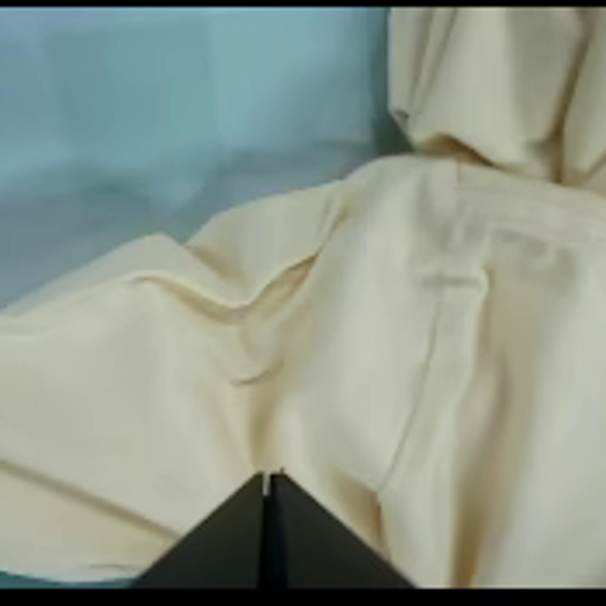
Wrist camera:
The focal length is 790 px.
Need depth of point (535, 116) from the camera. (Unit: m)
0.239 m
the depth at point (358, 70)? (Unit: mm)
232 mm
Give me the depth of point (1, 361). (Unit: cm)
21.4 cm
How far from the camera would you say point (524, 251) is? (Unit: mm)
243 mm
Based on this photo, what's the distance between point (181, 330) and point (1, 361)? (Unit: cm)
5.0 cm
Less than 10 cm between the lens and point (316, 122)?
no
